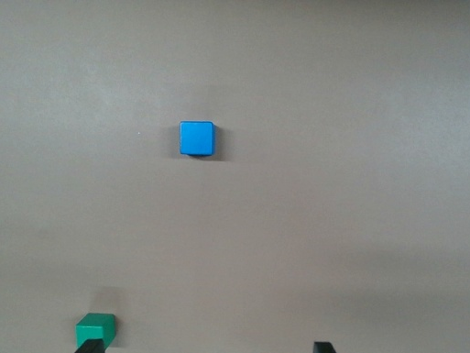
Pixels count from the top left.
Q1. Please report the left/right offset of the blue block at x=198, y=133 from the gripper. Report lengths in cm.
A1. left 4.2

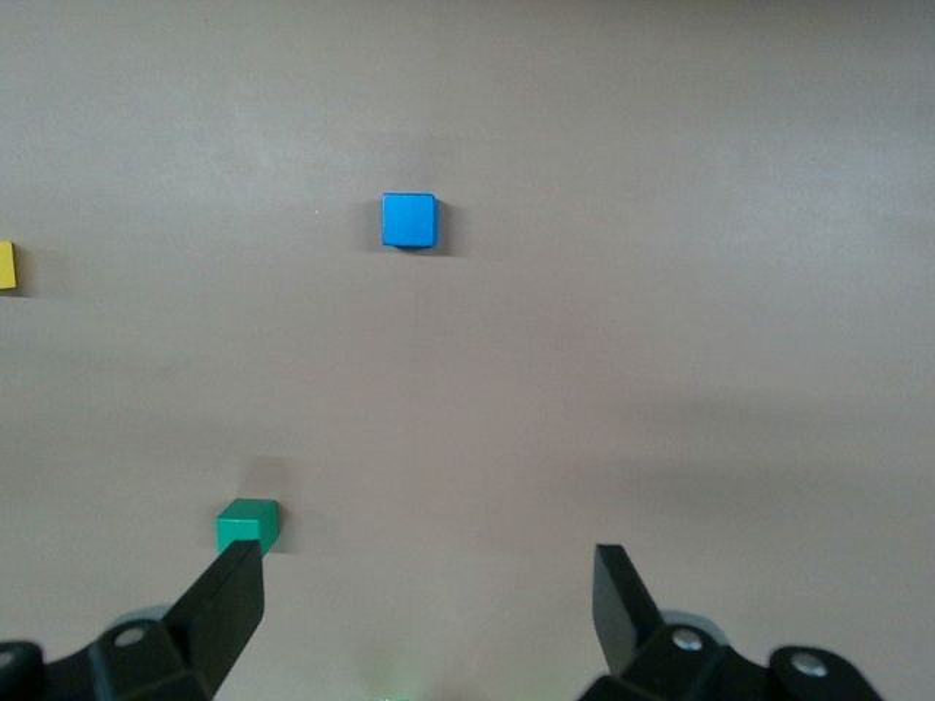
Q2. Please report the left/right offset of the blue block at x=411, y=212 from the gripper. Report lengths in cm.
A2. left 4.2

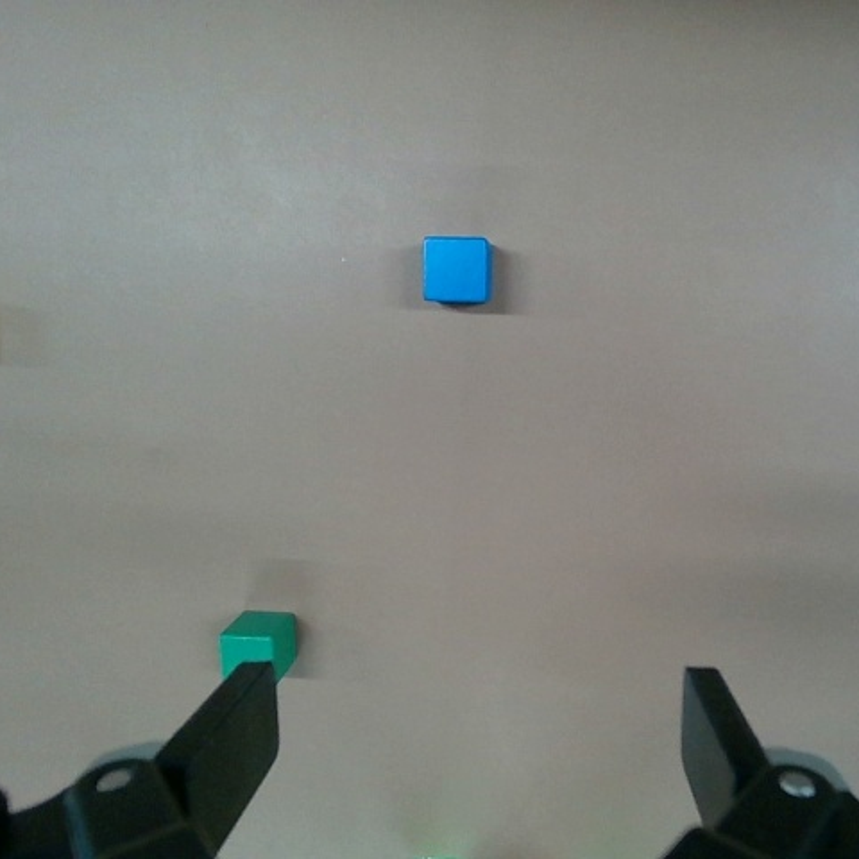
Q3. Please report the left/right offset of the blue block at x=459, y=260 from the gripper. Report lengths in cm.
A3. left 4.2

